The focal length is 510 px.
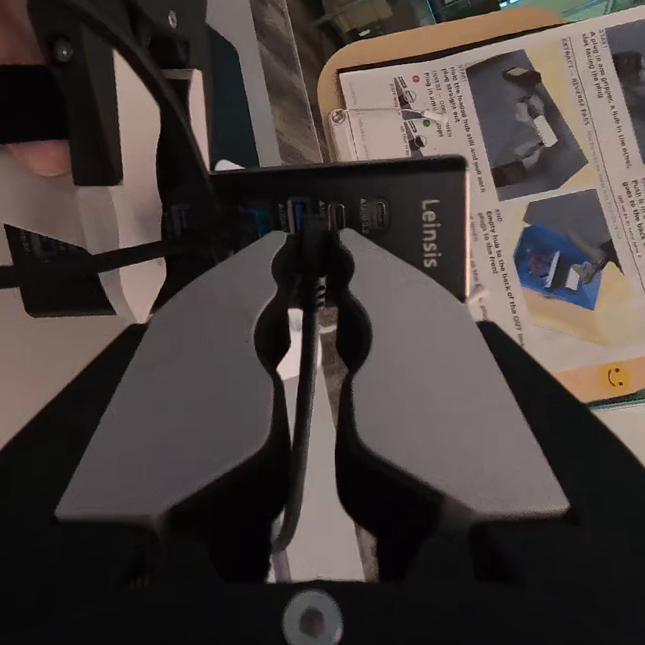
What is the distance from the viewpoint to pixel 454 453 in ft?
0.242

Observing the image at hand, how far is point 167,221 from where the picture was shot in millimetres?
175

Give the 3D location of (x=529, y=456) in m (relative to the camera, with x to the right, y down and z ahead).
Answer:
(0.028, 0.018, 0.073)

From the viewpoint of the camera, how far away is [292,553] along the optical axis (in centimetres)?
48.4

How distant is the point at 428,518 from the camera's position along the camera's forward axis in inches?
2.70

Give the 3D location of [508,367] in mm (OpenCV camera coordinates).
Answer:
(31, 7, 87)

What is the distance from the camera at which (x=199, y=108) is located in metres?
0.195

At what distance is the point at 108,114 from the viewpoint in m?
0.137

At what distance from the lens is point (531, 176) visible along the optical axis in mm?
417

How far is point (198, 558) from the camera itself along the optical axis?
62mm

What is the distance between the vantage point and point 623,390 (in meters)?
0.412
